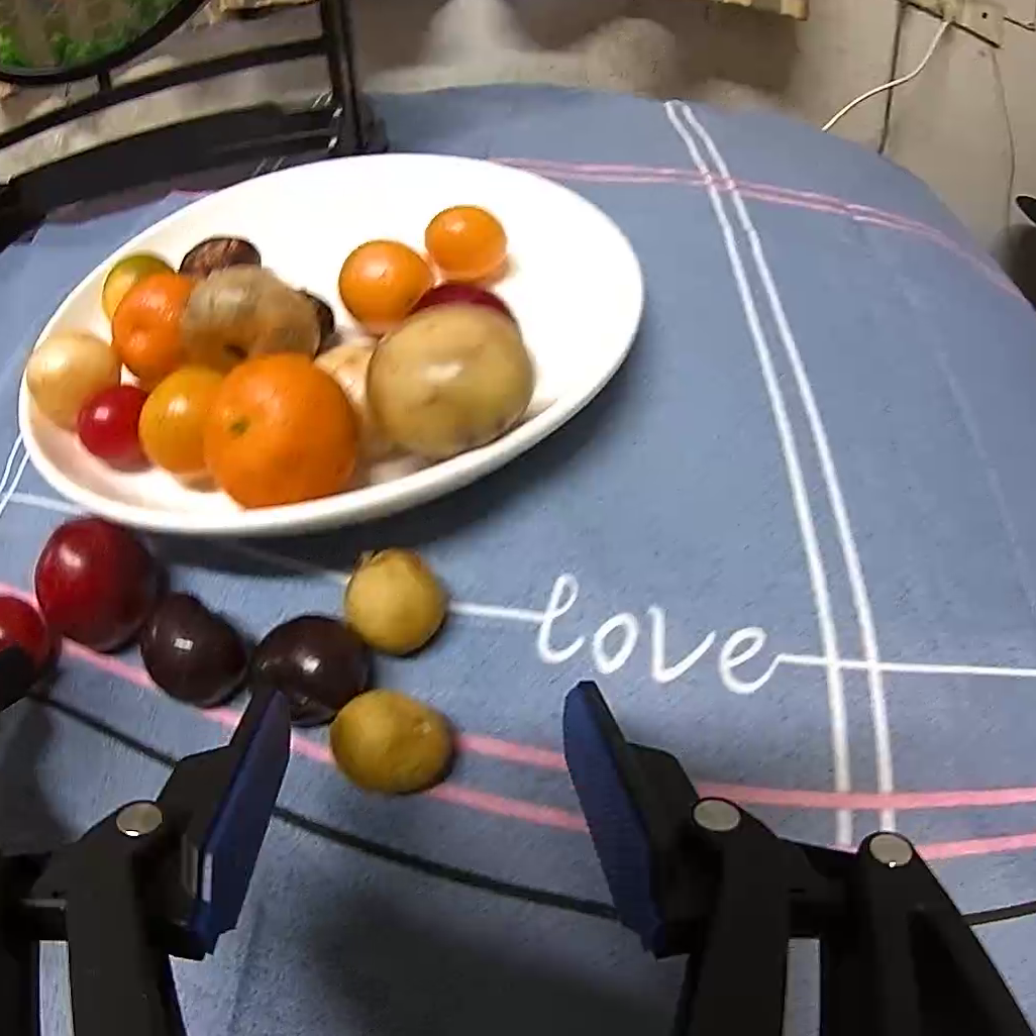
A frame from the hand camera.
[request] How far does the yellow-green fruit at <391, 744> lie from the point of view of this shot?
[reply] roughly 13.3cm
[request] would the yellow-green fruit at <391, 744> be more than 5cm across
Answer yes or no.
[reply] no
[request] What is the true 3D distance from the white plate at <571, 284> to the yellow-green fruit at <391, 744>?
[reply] roughly 18.9cm
